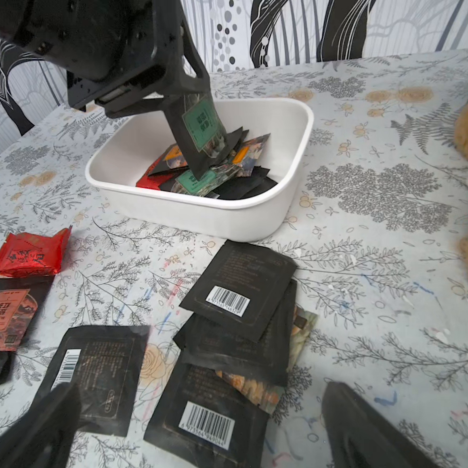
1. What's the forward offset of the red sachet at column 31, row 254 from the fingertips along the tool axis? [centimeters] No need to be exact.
21 cm in the pointing direction.
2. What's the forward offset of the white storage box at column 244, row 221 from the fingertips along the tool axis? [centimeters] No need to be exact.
16 cm in the pointing direction.
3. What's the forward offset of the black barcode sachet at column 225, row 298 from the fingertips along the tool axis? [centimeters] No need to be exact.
12 cm in the pointing direction.
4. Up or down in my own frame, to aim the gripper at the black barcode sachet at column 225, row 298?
Shift down.
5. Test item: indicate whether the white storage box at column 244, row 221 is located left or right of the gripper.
I'd say right.
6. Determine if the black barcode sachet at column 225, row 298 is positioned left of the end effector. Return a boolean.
False
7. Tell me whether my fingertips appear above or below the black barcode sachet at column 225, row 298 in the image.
In the image, the fingertips are below the black barcode sachet at column 225, row 298.
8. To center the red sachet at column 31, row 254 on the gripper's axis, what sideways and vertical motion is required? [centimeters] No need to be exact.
It's 20 cm to the left and 6 cm down.
